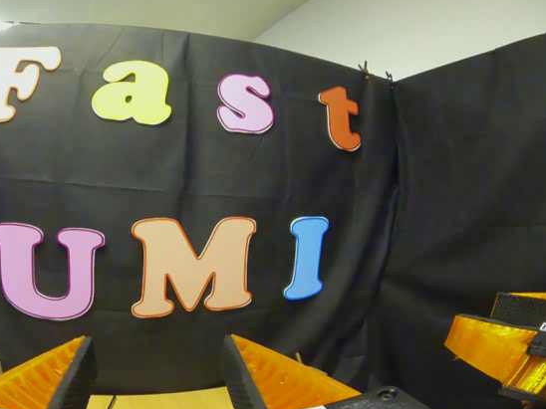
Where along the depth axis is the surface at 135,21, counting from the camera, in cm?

roughly 190.6 centimetres

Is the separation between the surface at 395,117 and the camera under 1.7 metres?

yes

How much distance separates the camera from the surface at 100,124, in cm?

roughly 71.4 centimetres

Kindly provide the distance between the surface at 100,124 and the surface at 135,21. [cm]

roughly 189.0 centimetres

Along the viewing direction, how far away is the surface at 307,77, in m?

roughly 1.045 metres

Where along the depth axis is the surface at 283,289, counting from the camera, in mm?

roughly 940 millimetres

